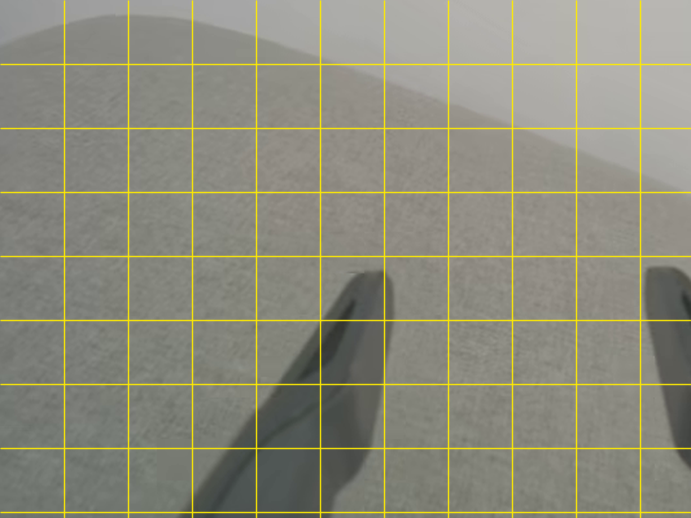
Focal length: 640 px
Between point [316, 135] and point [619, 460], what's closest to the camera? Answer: Point [619, 460]
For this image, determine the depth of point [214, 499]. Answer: 73 millimetres
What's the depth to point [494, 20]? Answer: 607 millimetres
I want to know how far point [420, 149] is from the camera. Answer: 381 millimetres
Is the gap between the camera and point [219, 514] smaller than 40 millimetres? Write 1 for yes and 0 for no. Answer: 0
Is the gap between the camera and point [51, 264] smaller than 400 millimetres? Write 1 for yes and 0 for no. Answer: 1
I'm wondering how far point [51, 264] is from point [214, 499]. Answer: 219 millimetres
